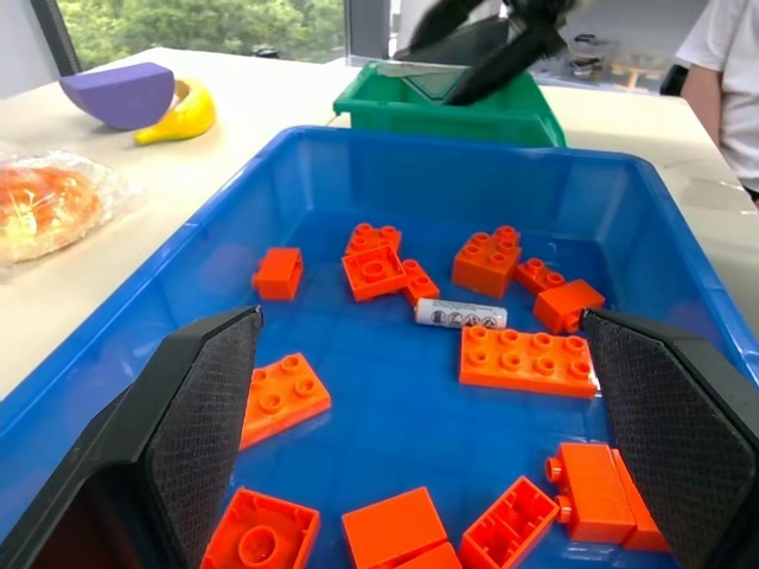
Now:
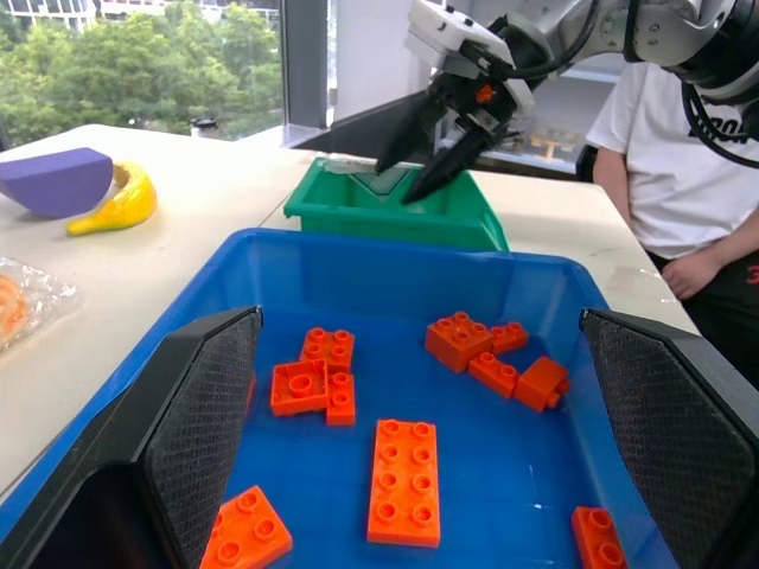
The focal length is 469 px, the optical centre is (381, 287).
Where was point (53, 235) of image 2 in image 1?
[123, 145]
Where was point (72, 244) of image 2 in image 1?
[140, 152]
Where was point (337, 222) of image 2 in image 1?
[387, 118]
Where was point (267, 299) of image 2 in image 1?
[317, 197]
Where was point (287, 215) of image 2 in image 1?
[337, 111]
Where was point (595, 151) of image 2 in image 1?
[686, 71]
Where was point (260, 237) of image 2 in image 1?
[310, 134]
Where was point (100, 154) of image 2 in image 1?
[162, 68]
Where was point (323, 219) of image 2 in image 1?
[373, 116]
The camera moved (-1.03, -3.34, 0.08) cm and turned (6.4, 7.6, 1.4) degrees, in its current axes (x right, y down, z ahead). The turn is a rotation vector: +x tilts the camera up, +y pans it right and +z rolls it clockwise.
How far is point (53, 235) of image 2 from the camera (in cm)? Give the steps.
In image 1: (123, 145)
Lens distortion: small
Corrected for the turn = (123, 145) rotated by (-6.4, -7.6, -1.4) degrees = (41, 198)
Parallax in y = 198 − 235 = -37 px
Pixels from centre = 198 − 287 = -89 px
Depth = (focal length × move down − pixels from centre × move ahead) / parallax = (469 × (-3.34) − (-89) × 0.08) / (-37) = (-1566.46 − (-7.12)) / (-37) = -1559.34 / (-37) = 42.1 cm
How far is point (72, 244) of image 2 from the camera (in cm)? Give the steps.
In image 1: (140, 152)
Lens distortion: small
Corrected for the turn = (140, 152) rotated by (-6.4, -7.6, -1.4) degrees = (60, 206)
Parallax in y = 206 − 244 = -38 px
Pixels from centre = 206 − 287 = -81 px
Depth = (focal length × move down − pixels from centre × move ahead) / parallax = (469 × (-3.34) − (-81) × 0.08) / (-38) = (-1566.46 − (-6.48)) / (-38) = -1559.98 / (-38) = 41.1 cm
